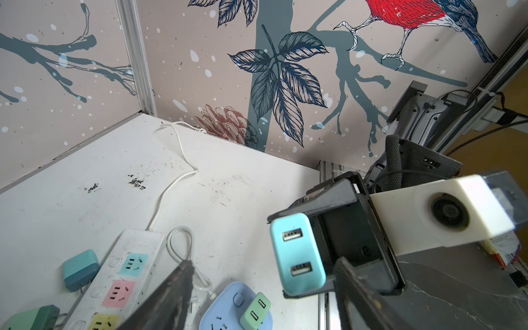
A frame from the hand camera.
Q1. Which side edge of the image is the green plug near (252,319) not nearer to than the white power strip near (112,297), right or left?
A1. left

Q2. Is the white power strip near (112,297) less or more of a hazard to an arm working on the right side of the view than to one on the left?
A2. less

Q3. Reading the image line by line, starting at the top like a page of text, which of the blue socket block near (299,264) or the green plug near (252,319) comes earlier?
A3. the blue socket block

Q4. With view-space z negative in front of the camera, would the green plug near (252,319) or the blue socket block near (299,264) have a z of smaller magnitude? Answer the green plug near (252,319) or the blue socket block near (299,264).
A4. the blue socket block

